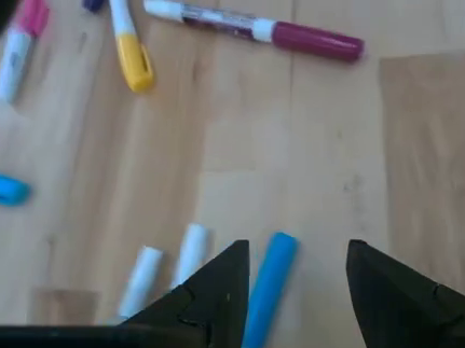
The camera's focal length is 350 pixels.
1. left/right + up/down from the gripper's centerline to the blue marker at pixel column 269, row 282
left 1.0 cm / down 2.4 cm
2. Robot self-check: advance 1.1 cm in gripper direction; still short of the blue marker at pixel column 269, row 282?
yes
